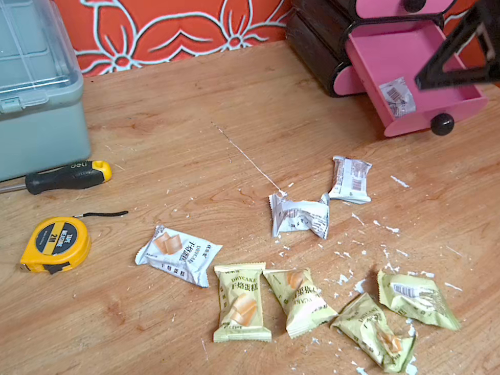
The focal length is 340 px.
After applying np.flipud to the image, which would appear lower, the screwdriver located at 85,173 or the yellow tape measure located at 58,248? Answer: the screwdriver
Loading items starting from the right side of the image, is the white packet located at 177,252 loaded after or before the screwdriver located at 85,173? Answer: before
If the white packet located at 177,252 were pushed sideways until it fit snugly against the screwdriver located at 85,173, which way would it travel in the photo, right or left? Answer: left
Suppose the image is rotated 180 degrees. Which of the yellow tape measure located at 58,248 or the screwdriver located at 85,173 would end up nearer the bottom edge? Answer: the screwdriver
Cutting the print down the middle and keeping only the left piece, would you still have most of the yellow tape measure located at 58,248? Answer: yes
